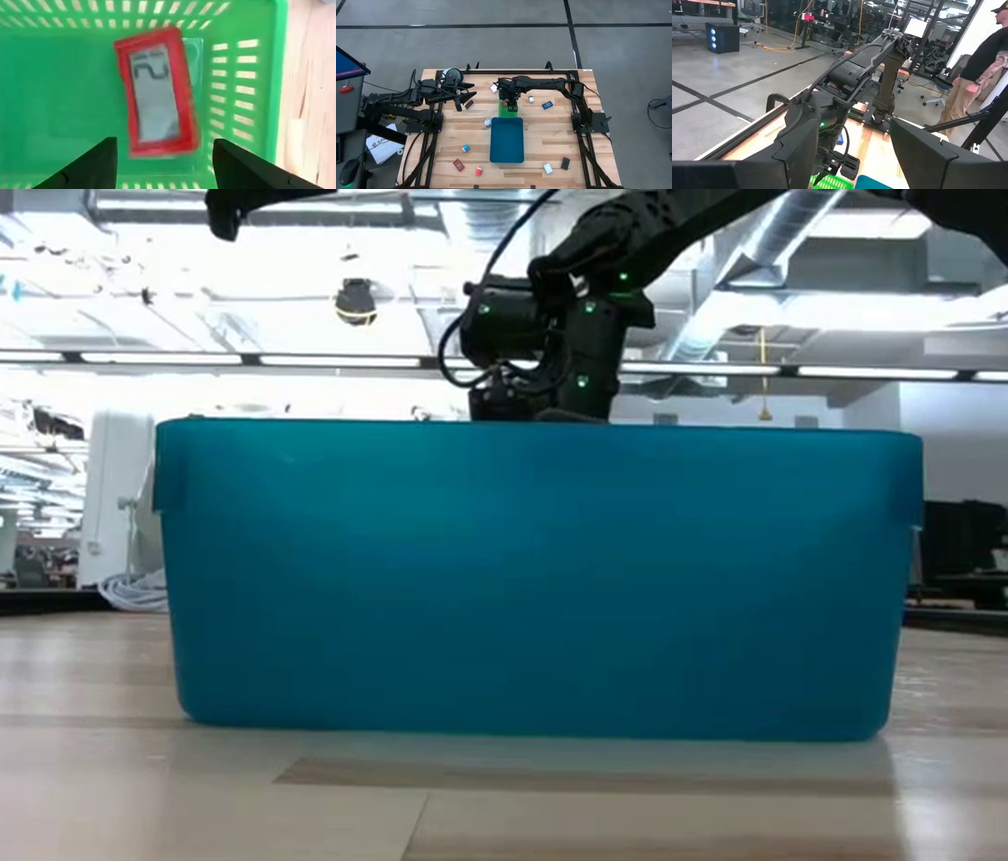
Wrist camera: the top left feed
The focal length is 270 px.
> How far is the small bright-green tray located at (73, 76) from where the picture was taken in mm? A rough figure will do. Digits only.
156
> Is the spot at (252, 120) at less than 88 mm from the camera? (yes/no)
No
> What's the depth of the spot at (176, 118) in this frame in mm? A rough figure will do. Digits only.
139
